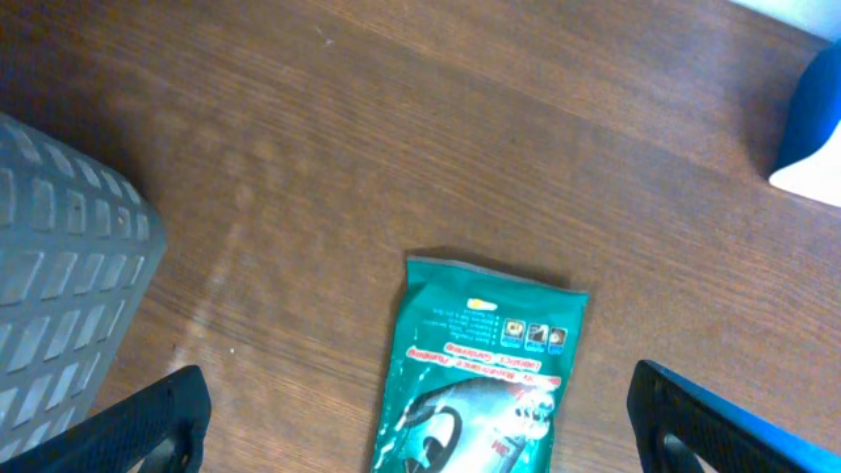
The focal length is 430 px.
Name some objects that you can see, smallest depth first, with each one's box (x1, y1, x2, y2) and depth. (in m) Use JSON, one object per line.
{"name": "gray plastic basket", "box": [0, 114, 166, 462], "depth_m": 0.217}
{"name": "green plastic packet", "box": [372, 258, 587, 473], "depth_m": 0.312}

